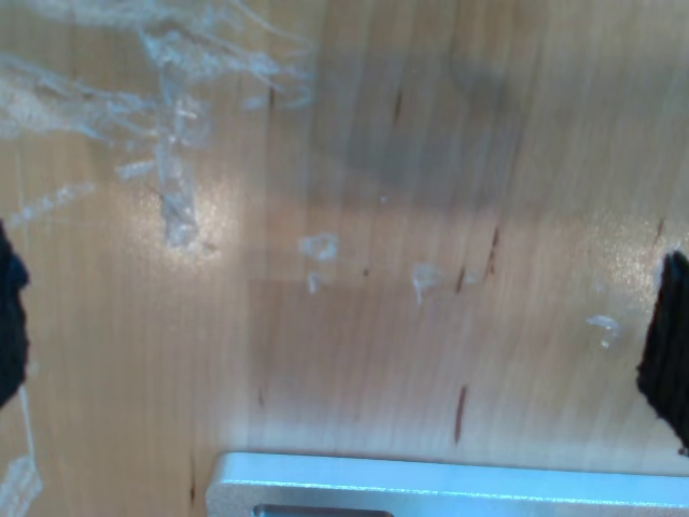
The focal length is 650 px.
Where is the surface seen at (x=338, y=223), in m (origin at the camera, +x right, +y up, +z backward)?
(-0.002, 0.006, -0.113)

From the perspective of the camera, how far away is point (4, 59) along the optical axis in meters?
0.100

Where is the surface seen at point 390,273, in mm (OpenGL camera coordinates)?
(7, -3, -118)

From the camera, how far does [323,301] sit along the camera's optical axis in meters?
0.121

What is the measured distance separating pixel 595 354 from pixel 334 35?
7.7cm

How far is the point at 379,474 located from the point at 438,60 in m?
0.086

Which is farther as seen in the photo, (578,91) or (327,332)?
(327,332)

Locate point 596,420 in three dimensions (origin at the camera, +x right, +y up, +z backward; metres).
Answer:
(0.050, -0.033, -0.135)

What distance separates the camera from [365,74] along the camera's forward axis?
3.93 inches

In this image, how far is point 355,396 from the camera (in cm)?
13.3

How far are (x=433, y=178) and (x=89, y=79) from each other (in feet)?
0.183

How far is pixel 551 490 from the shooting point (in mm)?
139

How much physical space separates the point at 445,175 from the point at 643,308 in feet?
0.151

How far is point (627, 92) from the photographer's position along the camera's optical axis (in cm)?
10.0

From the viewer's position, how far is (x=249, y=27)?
0.097 m

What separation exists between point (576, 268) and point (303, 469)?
70mm

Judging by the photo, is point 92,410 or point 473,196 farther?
point 92,410

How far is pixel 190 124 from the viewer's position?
10.4 centimetres

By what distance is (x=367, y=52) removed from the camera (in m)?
0.098

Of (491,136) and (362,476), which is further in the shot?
(362,476)
